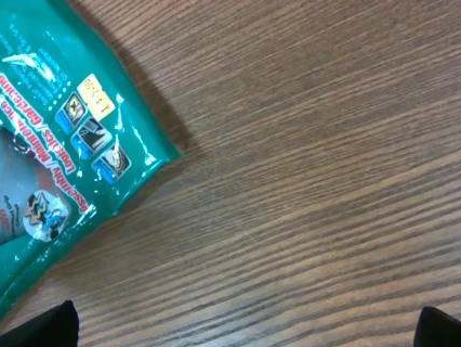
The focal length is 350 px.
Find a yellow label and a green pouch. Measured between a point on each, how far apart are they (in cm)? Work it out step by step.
Yellow label: pixel (94, 97), depth ≈ 17.6 cm
Green pouch: pixel (37, 141), depth ≈ 19.1 cm
Offset across the image ≈ 4.3 cm
Depth offset = 19.1 - 17.6 = 1.5 cm
Distance = sqrt(offset across the image^2 + depth offset^2) = sqrt(4.3^2 + 1.5^2) = 4.6 cm
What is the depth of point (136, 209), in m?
0.20
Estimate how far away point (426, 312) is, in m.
0.09
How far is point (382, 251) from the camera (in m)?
0.17
